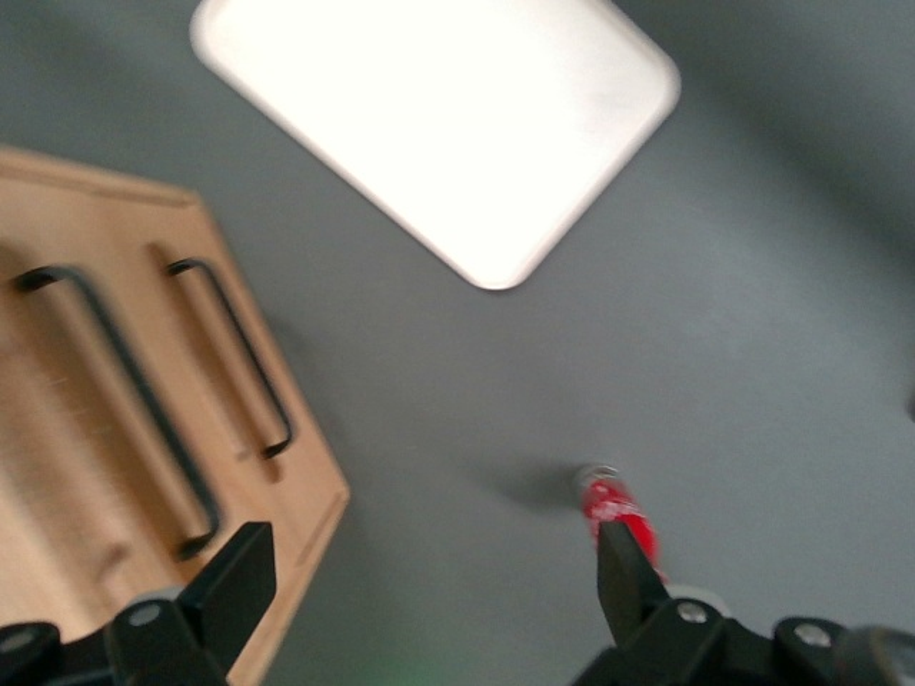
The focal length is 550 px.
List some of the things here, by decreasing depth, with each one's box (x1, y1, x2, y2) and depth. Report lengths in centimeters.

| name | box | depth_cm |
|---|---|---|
| red bottle | [576, 464, 659, 567] | 53.1 |
| white rectangular tray | [192, 0, 679, 289] | 52.3 |
| wooden drawer cabinet | [0, 149, 349, 685] | 27.0 |

